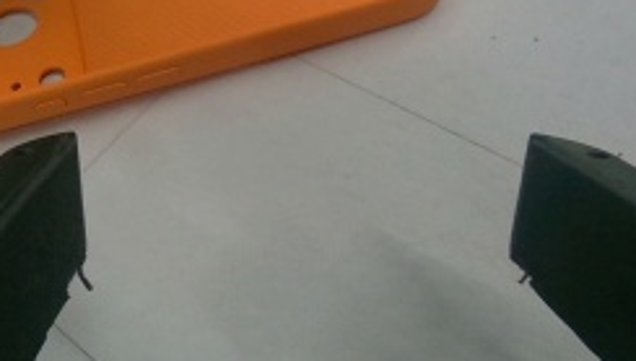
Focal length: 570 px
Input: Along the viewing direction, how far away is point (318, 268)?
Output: approximately 12.9 cm
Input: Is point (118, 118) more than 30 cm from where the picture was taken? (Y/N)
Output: N
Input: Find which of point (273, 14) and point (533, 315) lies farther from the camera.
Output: point (273, 14)
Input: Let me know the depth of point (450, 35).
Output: approximately 16.4 cm
